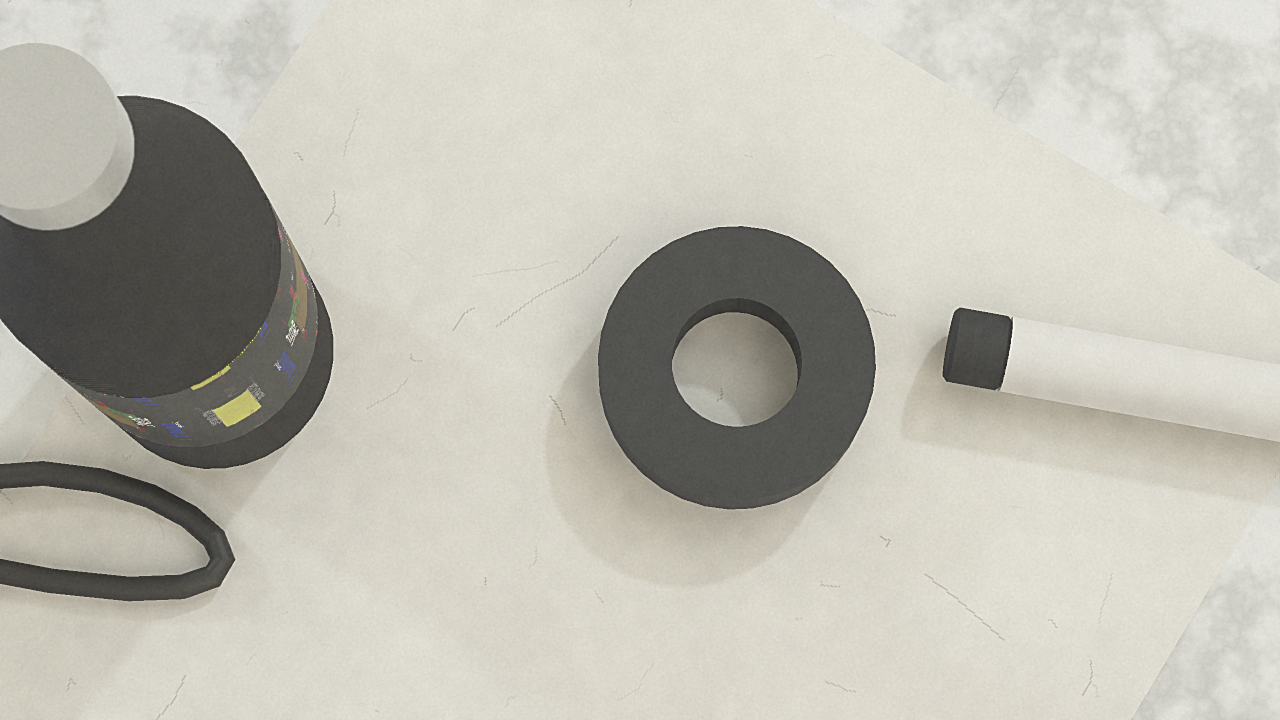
the point at (x=495, y=191) depth from viewpoint:
29.7 inches.
depth of the point at (x=52, y=126):
20.4 inches.
the bottle near (x=152, y=267) depth estimate:
22.6 inches.
distance from camera to the point at (x=686, y=235):
28.8 inches.
more distant: the point at (x=632, y=275) or the point at (x=69, y=112):
The point at (x=632, y=275).
the point at (x=495, y=191) to the bottle near (x=152, y=267) dist:
7.5 inches.
the point at (x=69, y=112) ↔ the point at (x=686, y=235) distance:
9.5 inches.
the point at (x=494, y=179) camera distance:
29.7 inches.
